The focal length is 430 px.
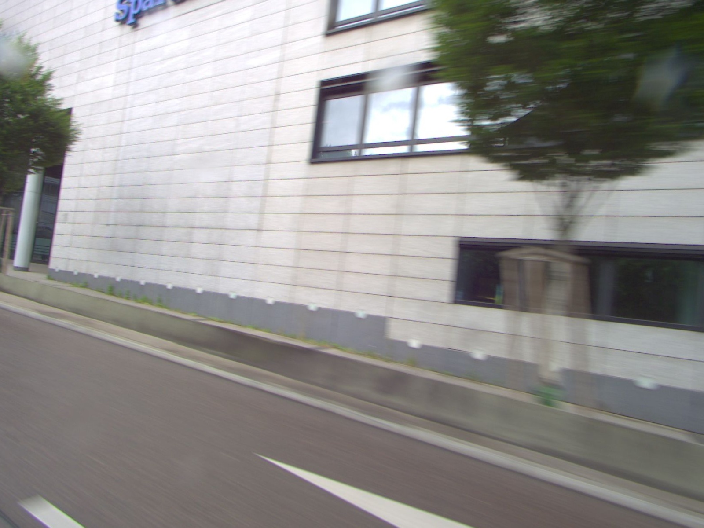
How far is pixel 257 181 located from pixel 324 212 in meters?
2.74

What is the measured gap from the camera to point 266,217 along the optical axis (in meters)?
13.0

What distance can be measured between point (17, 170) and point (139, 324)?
32.3 ft

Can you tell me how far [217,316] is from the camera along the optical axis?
13.5 m

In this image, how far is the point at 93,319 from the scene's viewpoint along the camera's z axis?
8364mm

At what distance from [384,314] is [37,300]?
8002 mm

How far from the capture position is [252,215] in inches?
522

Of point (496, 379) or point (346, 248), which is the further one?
point (346, 248)

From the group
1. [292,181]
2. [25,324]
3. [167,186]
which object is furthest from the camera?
[167,186]

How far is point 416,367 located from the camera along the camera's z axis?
10199 mm

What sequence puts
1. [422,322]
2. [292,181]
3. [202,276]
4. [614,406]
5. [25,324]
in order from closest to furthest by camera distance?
[25,324], [614,406], [422,322], [292,181], [202,276]

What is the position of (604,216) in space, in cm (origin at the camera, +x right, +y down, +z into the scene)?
(500, -90, 884)

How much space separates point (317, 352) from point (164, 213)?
8.64 metres

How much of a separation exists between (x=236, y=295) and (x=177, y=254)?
3175 millimetres

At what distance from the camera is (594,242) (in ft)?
29.2

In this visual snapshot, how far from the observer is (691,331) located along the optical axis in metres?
7.95

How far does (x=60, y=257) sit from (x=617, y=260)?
20363mm

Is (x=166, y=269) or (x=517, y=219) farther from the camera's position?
(x=166, y=269)

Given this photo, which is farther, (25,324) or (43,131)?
(43,131)

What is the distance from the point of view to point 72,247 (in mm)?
18045

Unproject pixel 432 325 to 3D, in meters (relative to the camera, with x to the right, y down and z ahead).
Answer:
(1.88, 1.38, 10.20)

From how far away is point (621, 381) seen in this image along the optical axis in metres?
8.31

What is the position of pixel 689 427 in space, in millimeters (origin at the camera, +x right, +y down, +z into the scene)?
(5868, 2744, 7747)
